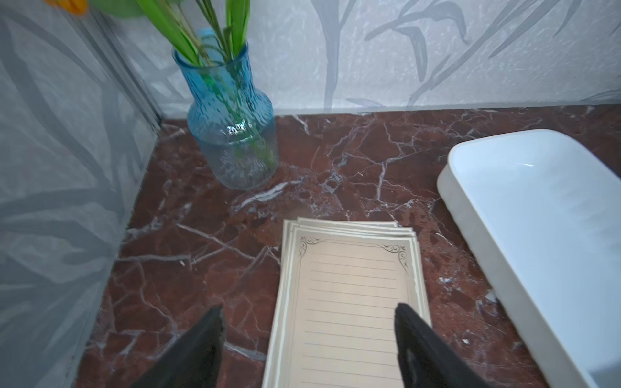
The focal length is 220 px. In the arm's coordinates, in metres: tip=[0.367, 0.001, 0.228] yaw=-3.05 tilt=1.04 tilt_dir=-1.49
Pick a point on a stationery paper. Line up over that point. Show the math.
Stationery paper: pixel (350, 265)
Where the gripper would land: (304, 334)
Offset right in the picture ≈ 0.068 m
Offset up in the picture ≈ 0.081 m
Picture right, in the arm's axes = (cos(yaw), sin(yaw)) = (cos(-3.05), sin(-3.05)) = (-0.996, -0.091)
Picture up, in the arm's axes = (-sin(yaw), cos(yaw)) = (0.091, -0.996)
Move = offset right × picture right + offset up × picture up = 0.068 × (-0.996, -0.091) + 0.081 × (0.091, -0.996) = (-0.060, -0.087) m
New position = tip + move = (0.367, 0.001) + (-0.060, -0.087) = (0.307, -0.086) m
Distance to move = √((-0.060)² + (-0.087)²) = 0.106 m
Already lined up (within 0.02 m)? 0.106 ≥ 0.02, so no
